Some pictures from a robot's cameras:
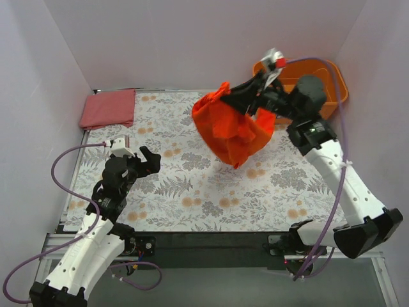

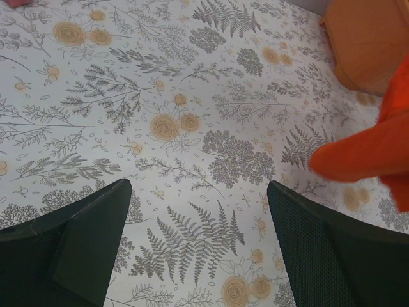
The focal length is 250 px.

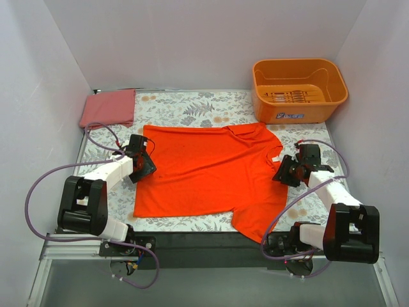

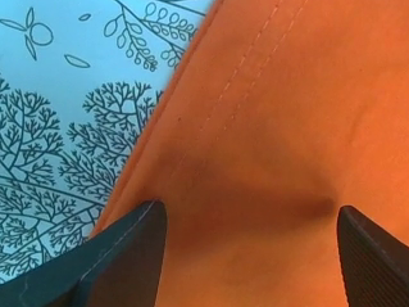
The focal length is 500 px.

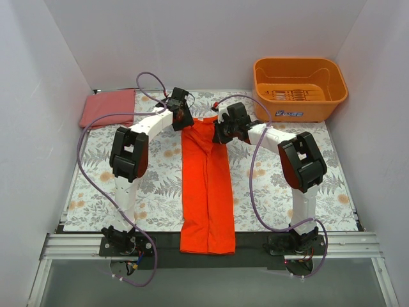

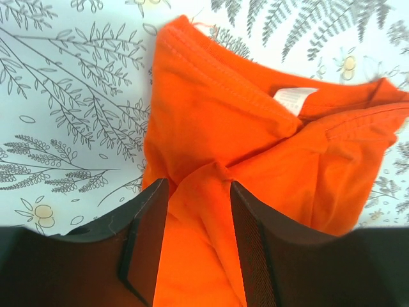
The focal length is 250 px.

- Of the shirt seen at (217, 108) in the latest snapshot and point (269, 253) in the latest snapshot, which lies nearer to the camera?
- In the depth comparison of the shirt seen at (217, 108) in the latest snapshot and point (269, 253) in the latest snapshot, the closer one is point (269, 253) in the latest snapshot.
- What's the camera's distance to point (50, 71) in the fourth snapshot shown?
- The distance from the camera to point (50, 71) in the fourth snapshot shown is 13.6 cm.
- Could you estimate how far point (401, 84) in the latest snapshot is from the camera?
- The distance from the camera to point (401, 84) in the latest snapshot is 20.9 cm.
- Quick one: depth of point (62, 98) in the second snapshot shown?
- The depth of point (62, 98) in the second snapshot shown is 30.8 cm.
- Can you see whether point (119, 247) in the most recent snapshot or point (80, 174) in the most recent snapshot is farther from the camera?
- Between point (119, 247) in the most recent snapshot and point (80, 174) in the most recent snapshot, the one lying at greater depth is point (80, 174) in the most recent snapshot.
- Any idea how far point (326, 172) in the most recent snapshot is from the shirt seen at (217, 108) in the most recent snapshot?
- Measured in 3D, the distance from point (326, 172) in the most recent snapshot to the shirt seen at (217, 108) in the most recent snapshot is 10.6 cm.
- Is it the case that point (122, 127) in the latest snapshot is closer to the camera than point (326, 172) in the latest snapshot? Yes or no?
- yes
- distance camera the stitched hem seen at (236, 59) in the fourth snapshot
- Along the camera's viewing axis, the stitched hem seen at (236, 59) in the fourth snapshot is 13.2 cm out.
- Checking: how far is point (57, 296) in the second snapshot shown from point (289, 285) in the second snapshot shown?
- Measured point to point, point (57, 296) in the second snapshot shown and point (289, 285) in the second snapshot shown are 35.3 cm apart.
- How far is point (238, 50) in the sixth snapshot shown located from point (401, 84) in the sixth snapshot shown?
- In the real scene, point (238, 50) in the sixth snapshot shown and point (401, 84) in the sixth snapshot shown are separated by 15.2 cm, point to point.
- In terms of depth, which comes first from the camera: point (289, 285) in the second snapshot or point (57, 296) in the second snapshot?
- Between point (289, 285) in the second snapshot and point (57, 296) in the second snapshot, the one that comes first in depth is point (57, 296) in the second snapshot.
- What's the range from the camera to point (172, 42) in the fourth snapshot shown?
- The camera is separated from point (172, 42) in the fourth snapshot shown by 13.3 cm.
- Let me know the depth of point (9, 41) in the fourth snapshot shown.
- Measured from the camera, point (9, 41) in the fourth snapshot shown is 13.3 cm away.
